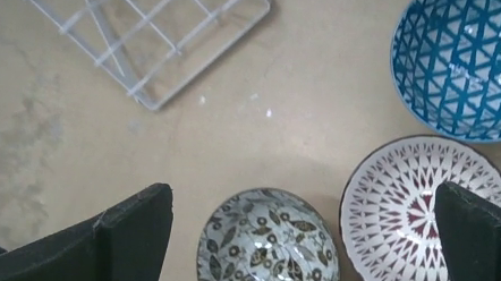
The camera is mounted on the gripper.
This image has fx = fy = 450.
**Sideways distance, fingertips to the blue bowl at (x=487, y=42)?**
13.6 centimetres right

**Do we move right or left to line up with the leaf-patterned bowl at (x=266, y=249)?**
left

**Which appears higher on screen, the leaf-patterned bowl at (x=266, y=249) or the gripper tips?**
the gripper tips

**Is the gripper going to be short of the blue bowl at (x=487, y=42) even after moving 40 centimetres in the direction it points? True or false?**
false

